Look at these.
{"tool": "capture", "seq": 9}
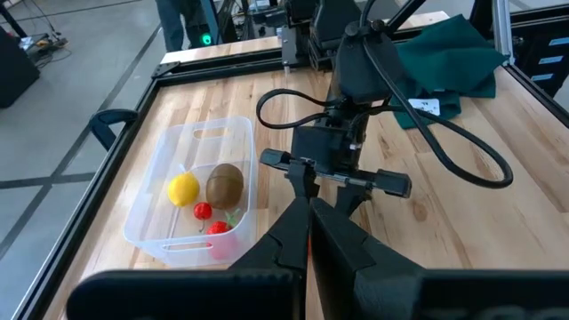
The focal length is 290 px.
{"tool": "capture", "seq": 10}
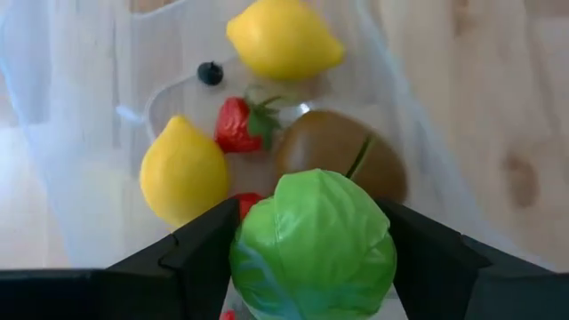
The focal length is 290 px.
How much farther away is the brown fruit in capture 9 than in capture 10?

275 mm

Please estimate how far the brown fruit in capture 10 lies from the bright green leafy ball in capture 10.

60 mm

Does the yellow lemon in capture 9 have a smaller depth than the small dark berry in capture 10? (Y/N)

N

